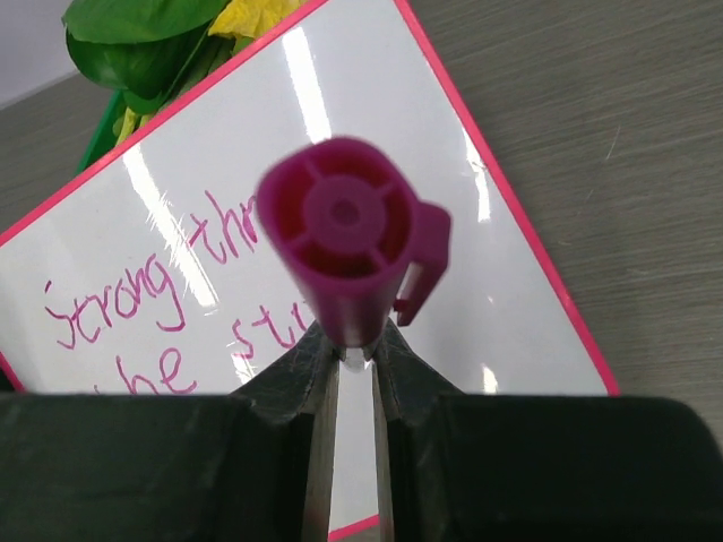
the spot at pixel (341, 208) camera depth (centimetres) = 6
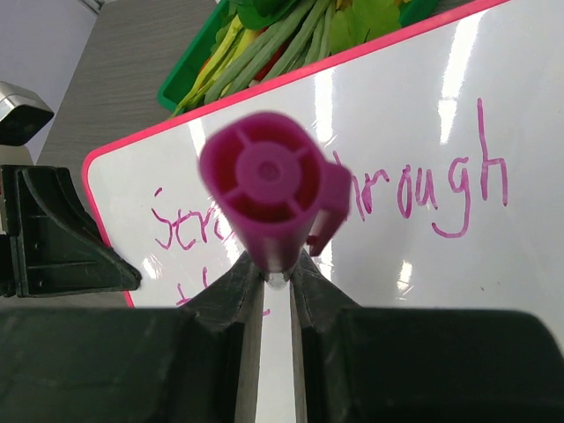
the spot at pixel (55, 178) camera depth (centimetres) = 28
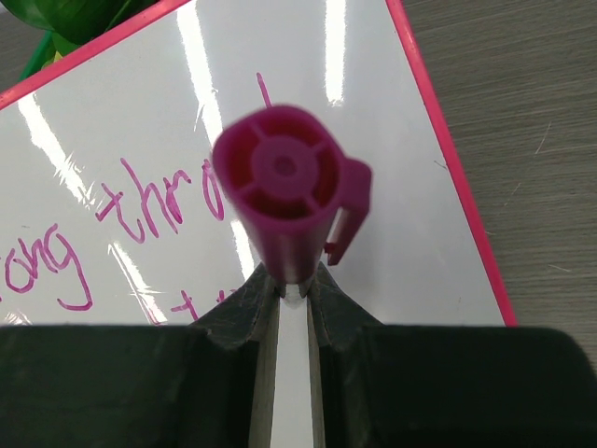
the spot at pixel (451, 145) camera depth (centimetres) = 17
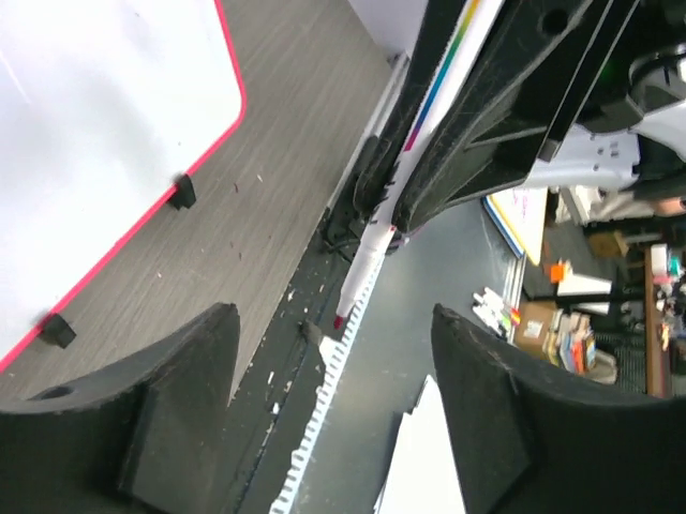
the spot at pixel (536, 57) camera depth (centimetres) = 13
